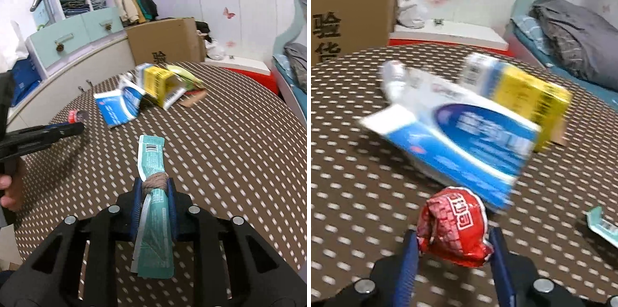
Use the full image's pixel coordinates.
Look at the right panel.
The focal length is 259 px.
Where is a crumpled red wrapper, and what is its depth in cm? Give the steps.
Position in the image: (455, 227)
Opposite edges: (445, 260), (471, 191)
Size in the image = sqrt((471 - 445)^2 + (260 - 191)^2) = 74 px
Physical size: about 3.3 cm
Distance = focal length * physical size / size in the image = 259 * 3.3 / 74 = 11.5 cm
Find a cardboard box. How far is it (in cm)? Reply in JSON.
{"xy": [332, 12], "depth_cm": 70.3}
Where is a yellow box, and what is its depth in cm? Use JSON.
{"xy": [530, 97], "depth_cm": 20.4}
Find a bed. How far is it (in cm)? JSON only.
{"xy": [597, 50], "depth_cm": 105.1}
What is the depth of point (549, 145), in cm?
24.0
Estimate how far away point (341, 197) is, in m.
0.16
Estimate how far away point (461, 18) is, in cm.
145.0
